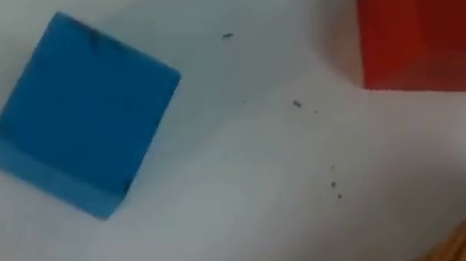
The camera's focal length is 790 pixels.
For a grab at the centre of this view, which way would the grab be too far relative to the red cube at column 444, row 1, left or right?

Left.

After a horizontal flip of the picture, would the blue cube at column 81, row 116 sit further to the right or left than the red cube at column 444, row 1?

Right.

Is it true that the blue cube at column 81, row 116 is anywhere but the right half of the image?

Yes.

